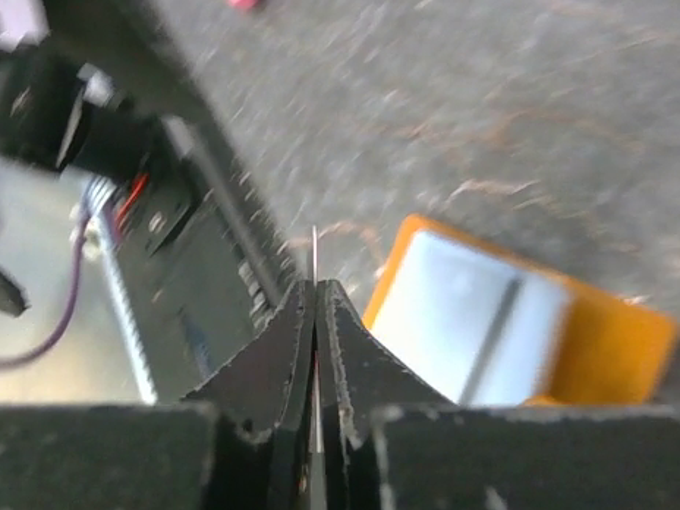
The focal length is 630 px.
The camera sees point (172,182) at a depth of 48.2 cm.
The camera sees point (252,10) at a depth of 47.8 cm.
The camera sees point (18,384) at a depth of 58.6 cm.
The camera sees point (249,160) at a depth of 44.0 cm.
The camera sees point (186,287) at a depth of 44.7 cm.
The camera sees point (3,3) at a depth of 55.5 cm.
